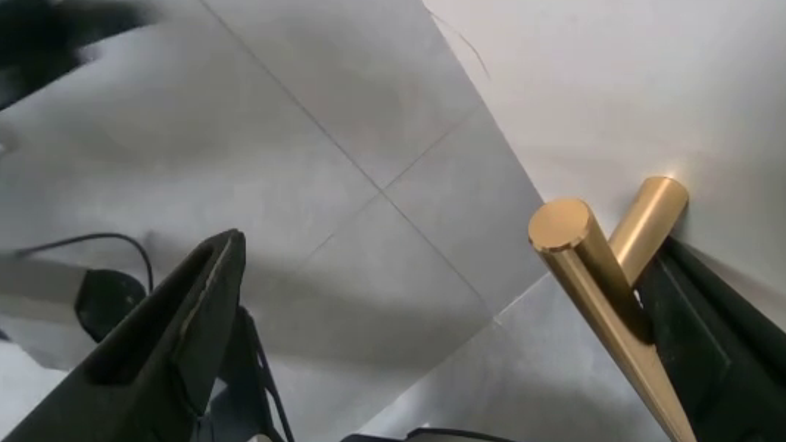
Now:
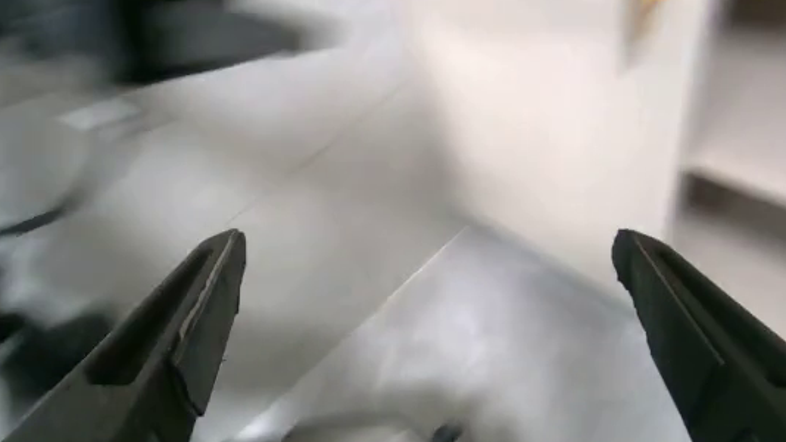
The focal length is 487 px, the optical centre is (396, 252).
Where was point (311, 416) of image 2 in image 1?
[431, 421]
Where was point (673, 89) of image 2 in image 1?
out of view
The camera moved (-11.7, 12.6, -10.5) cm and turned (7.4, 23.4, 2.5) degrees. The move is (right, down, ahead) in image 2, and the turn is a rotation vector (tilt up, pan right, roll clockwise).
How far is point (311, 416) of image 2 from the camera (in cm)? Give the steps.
Same point in image 1: (431, 421)
Lens distortion: small
Corrected for the turn = (431, 421) rotated by (-7.4, -23.4, -2.5) degrees = (231, 511)
Shift in y = 511 − 416 = 95 px
Pixels from centre = 511 − 252 = 259 px
Depth = (focal length × move down − pixels from centre × move ahead) ÷ shift = (487 × 12.6 − 259 × (-10.5)) ÷ 95 = (6136.2 − (-2719.5)) ÷ 95 = 8855.7 ÷ 95 = 93.2 cm
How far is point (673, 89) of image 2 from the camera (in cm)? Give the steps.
Same point in image 1: out of view, so can't triangulate
Depth ≈ 42.4 cm
